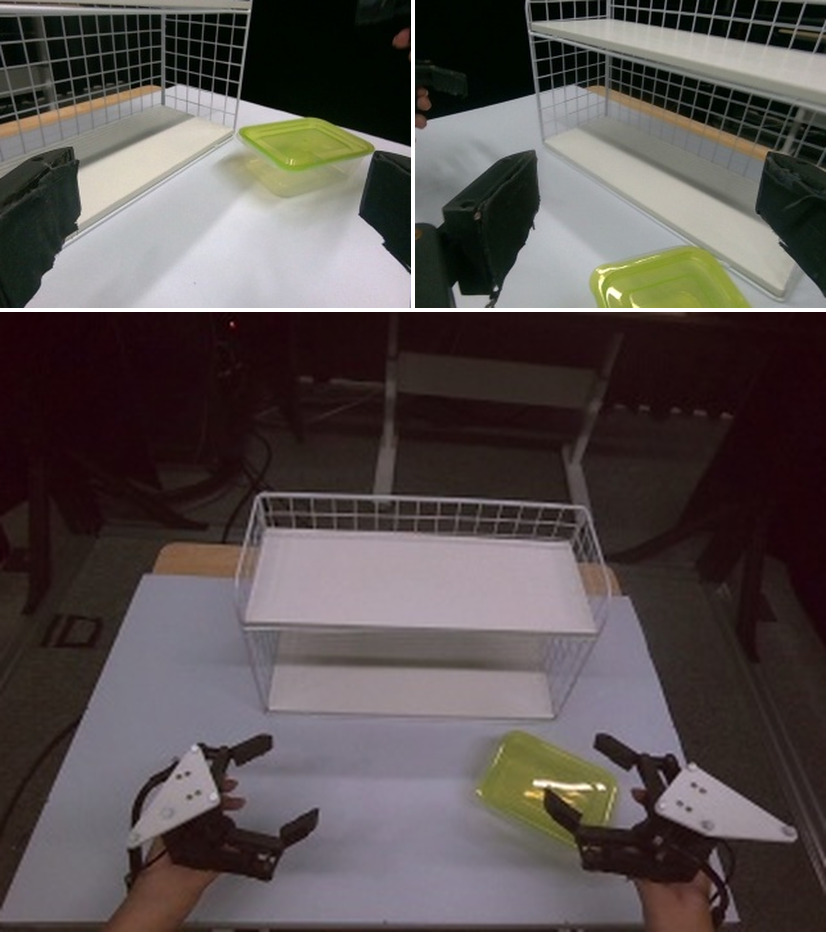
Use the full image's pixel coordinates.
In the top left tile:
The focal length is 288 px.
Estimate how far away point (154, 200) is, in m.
0.32
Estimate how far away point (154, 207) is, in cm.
31.1
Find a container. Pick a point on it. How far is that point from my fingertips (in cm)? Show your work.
Where the fingertips would meet: pixel (217, 168), depth ≈ 11.4 cm
Container: pixel (304, 150), depth ≈ 34.4 cm
Ahead = object depth − fingertip depth = 34.4 − 11.4 = 23.0 cm
Right of the fingertips ≈ 12.4 cm
Down from the fingertips ≈ -0.7 cm
Distance = √(ahead² + right² + down²) = √(23.0² + 12.4² + (-0.7)²) = 26.1 cm
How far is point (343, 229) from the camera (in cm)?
29.8
